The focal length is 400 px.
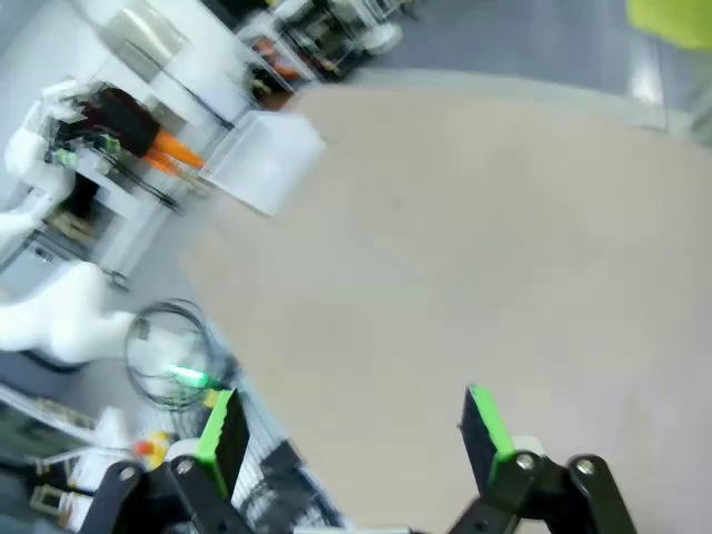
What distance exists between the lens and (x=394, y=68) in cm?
256.0

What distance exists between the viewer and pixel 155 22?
9.938 ft

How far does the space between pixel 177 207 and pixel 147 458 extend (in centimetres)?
338.6

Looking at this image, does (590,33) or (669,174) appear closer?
(669,174)

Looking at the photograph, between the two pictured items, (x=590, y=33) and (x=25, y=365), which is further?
(x=25, y=365)

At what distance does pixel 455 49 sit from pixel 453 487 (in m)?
2.618

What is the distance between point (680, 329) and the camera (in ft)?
0.952

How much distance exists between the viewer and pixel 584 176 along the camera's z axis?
0.428m

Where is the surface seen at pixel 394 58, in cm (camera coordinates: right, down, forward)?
(27.3, -162.6, 262.9)

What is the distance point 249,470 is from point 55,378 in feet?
14.455

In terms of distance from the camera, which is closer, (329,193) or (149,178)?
(329,193)

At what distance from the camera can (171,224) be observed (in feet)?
11.872

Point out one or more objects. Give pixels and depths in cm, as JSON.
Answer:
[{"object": "basket", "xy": [267, 155], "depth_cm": 95.3}]

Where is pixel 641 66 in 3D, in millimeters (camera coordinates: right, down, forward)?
(1378, -1042, 1400)

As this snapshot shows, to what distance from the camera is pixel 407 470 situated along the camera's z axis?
1.286ft

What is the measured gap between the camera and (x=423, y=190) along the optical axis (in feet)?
1.893

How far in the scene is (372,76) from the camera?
267.7 centimetres

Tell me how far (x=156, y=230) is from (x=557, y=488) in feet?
14.221
